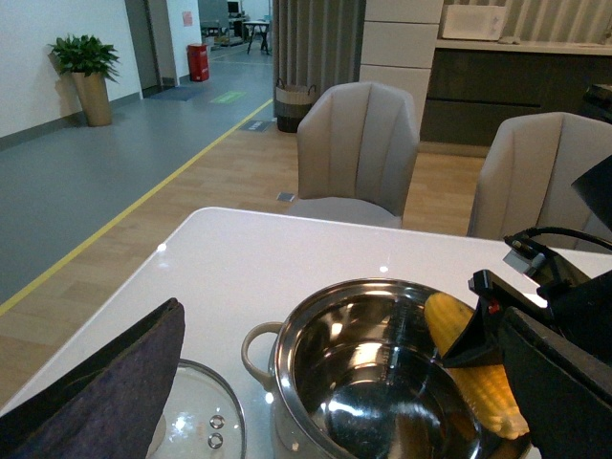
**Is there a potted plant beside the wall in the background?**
Yes, a leafy green plant in a tall tan planter stands beside the wall.

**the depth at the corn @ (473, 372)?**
28.8 cm.

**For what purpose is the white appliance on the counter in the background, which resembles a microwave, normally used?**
An appliance of that kind is normally used for heating food.

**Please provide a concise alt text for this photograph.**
A robotic gripper holds a yellow ear of corn over a metal pot on a white table.

